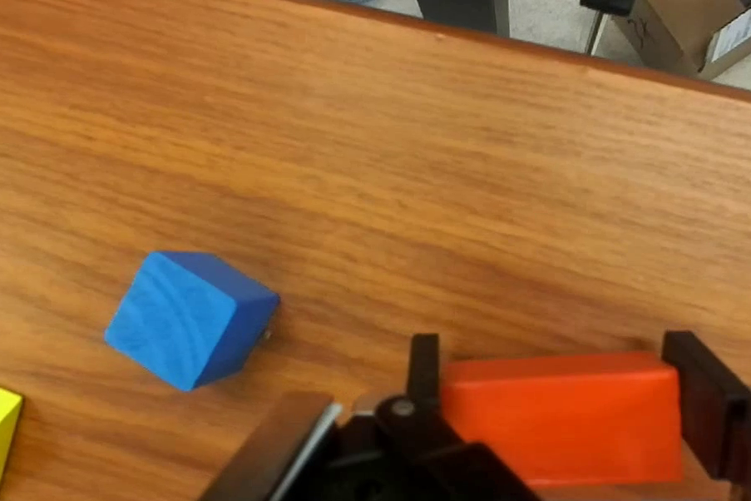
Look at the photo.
1. Taking x as the pixel column, increasing rightward, which object would argmin over x return: the orange block seen at (x=575, y=414) or the blue cube seen at (x=186, y=327)?
the blue cube
2. After a horizontal flip of the picture, which one should I tell a viewer is the leftmost, the orange block seen at (x=575, y=414) or the blue cube seen at (x=186, y=327)?
the orange block
